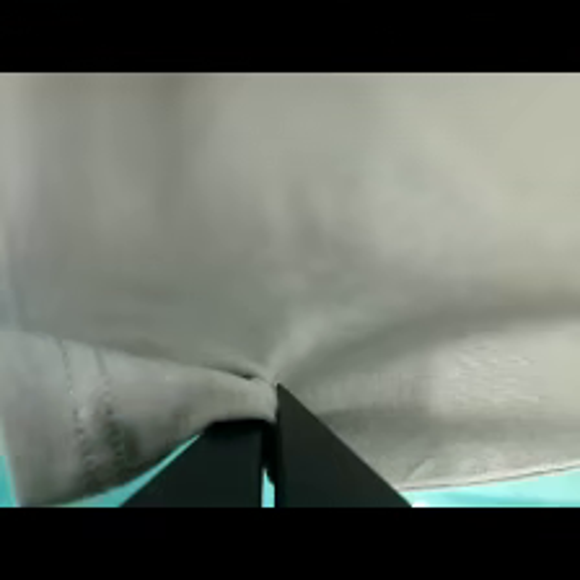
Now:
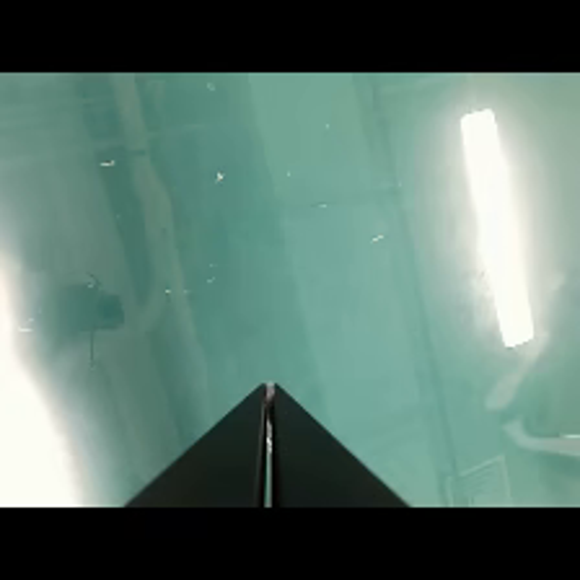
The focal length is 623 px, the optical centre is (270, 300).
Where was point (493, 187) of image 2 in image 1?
out of view
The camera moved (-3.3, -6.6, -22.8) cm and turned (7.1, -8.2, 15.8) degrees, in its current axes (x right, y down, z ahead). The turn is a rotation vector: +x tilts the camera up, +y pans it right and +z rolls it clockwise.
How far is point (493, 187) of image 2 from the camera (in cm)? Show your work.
Same point in image 1: out of view, so can't triangulate
Estimated depth ≈ 48.5 cm
